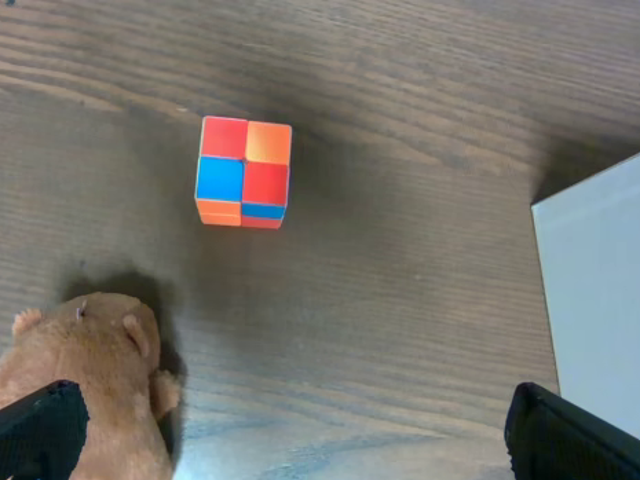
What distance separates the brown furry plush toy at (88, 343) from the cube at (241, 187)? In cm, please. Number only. 10.7
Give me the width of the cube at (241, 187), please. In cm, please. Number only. 4.9
